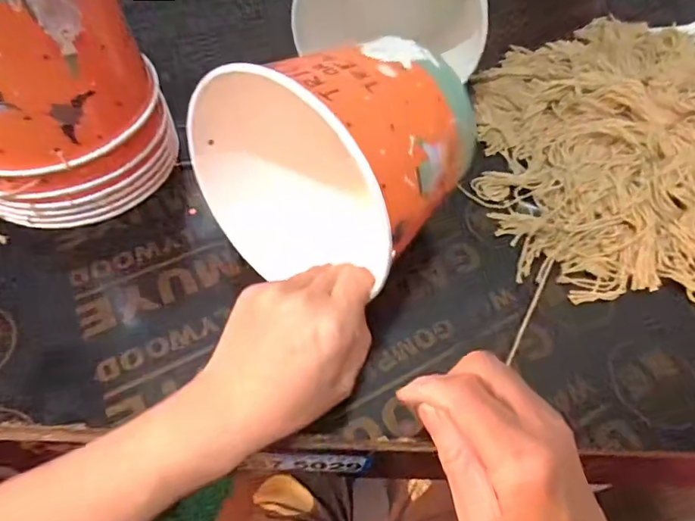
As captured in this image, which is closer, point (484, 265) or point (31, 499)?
point (31, 499)

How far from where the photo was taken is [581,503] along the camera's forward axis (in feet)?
0.73

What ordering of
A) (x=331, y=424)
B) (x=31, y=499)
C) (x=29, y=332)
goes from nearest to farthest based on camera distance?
(x=31, y=499), (x=331, y=424), (x=29, y=332)

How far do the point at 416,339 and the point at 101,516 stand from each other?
21.4 cm

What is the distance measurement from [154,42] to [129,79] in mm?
185

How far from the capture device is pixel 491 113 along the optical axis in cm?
47.5

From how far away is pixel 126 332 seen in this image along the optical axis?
0.34m

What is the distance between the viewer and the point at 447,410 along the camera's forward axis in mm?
243

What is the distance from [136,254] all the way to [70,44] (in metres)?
0.15

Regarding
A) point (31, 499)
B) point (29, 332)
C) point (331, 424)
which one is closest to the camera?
point (31, 499)

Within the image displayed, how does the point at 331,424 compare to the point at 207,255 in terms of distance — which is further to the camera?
the point at 207,255

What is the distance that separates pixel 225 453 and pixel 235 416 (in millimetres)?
19

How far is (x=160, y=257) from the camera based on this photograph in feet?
1.23

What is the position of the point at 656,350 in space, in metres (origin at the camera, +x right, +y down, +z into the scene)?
(0.226, 0.066, 0.355)

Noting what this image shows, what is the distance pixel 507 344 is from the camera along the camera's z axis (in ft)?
1.11

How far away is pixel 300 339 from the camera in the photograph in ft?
0.84

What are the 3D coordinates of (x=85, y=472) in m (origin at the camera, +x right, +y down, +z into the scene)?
(-0.134, 0.109, 0.248)

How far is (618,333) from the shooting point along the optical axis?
0.36 metres

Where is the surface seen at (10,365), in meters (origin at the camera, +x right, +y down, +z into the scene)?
(-0.223, 0.069, 0.321)

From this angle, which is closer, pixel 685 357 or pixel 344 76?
pixel 344 76

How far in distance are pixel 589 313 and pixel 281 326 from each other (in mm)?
241

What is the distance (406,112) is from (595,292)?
21.5 centimetres

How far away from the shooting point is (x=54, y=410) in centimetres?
30.6
